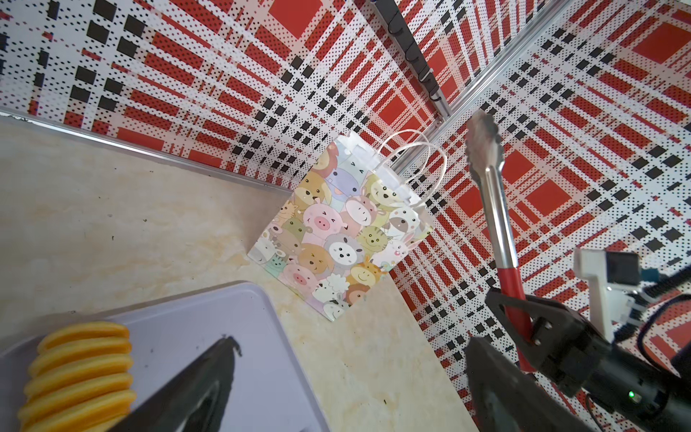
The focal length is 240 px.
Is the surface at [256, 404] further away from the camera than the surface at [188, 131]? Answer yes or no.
no

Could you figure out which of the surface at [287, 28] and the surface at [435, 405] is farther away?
the surface at [435, 405]

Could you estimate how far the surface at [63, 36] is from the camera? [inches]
roughly 12.8 inches

